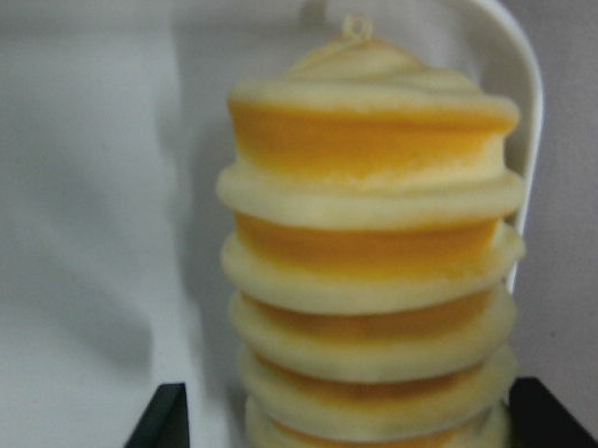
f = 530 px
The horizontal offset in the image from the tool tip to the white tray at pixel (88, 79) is sixty-three millimetres to the left.
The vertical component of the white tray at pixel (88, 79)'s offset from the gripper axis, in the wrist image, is ninety millimetres up.
